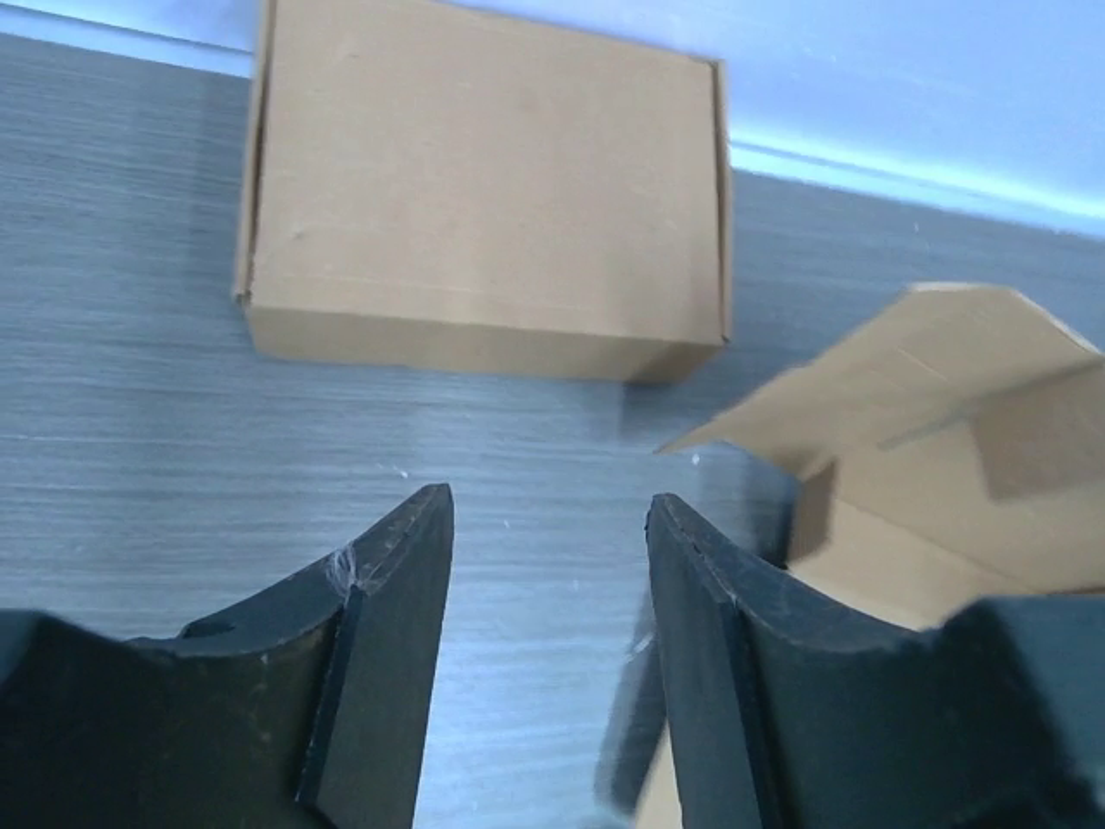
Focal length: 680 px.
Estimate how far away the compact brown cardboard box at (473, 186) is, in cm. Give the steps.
Real size ≈ 26.6 cm
Edges: (246, 171), (727, 204)
Size in pixels = sqrt((727 - 246)^2 + (204 - 171)^2) = 482 px
Distance from the camera = focal length * real size / size in pixels = 680 * 26.6 / 482 = 37.5 cm
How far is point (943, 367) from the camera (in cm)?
28.9
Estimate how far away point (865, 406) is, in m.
0.327
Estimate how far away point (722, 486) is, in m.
0.444
